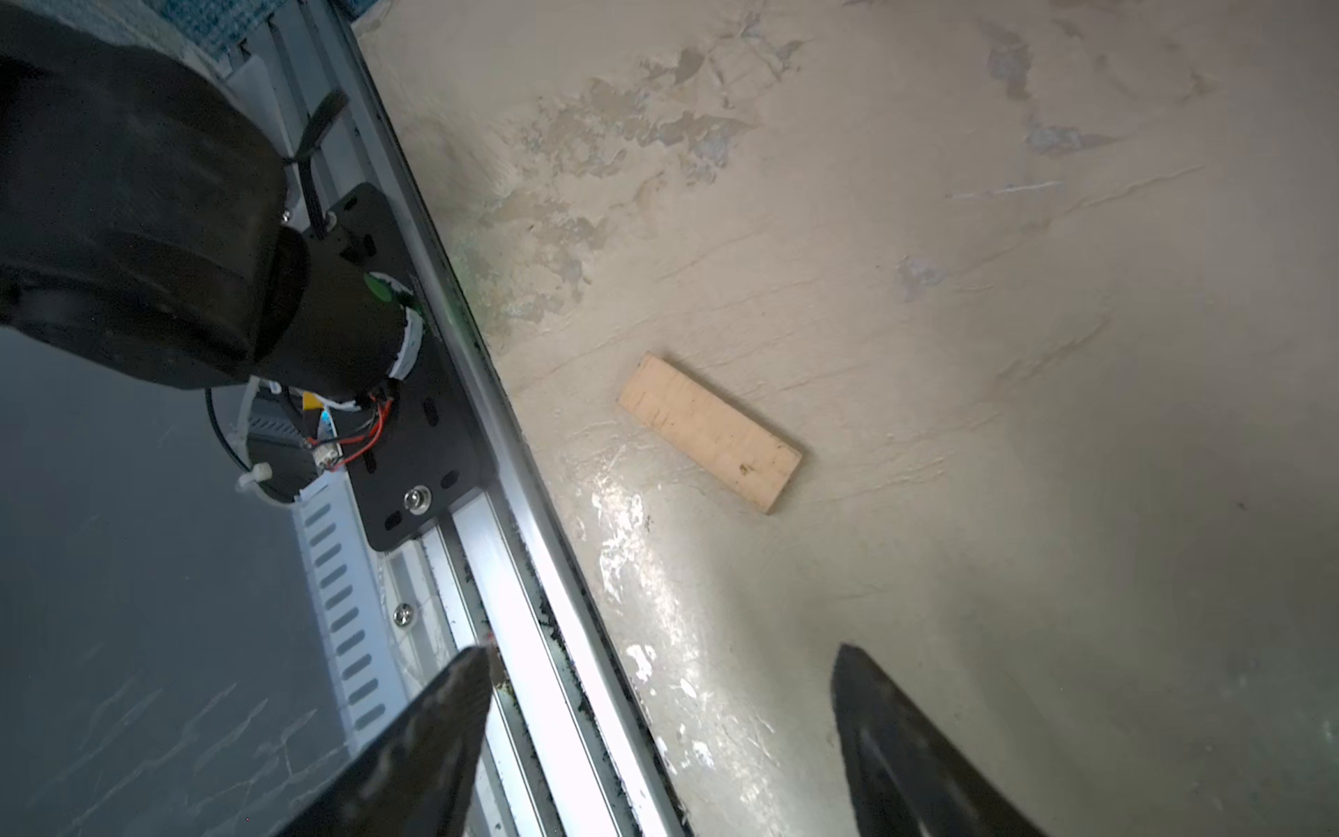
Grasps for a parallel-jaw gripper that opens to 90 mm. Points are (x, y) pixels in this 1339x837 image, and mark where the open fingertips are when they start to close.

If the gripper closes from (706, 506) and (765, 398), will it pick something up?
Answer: Yes

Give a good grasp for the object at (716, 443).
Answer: [[675, 481], [740, 382]]

